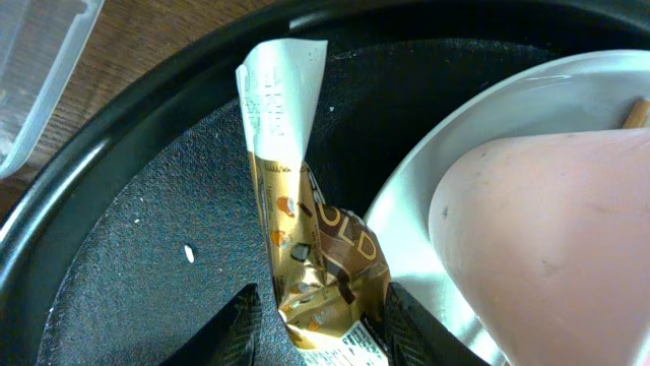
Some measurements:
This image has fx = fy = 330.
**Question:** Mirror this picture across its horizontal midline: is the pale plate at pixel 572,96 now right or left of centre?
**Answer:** Right.

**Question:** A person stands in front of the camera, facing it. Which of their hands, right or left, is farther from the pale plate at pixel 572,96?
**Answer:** Right.

